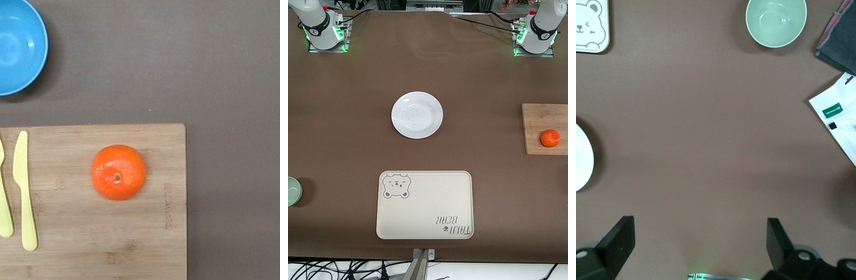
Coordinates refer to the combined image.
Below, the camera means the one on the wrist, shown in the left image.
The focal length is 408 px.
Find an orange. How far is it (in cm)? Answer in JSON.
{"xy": [121, 172], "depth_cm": 52.7}
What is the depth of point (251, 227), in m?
0.60
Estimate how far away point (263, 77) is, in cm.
57.5
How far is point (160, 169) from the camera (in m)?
0.58
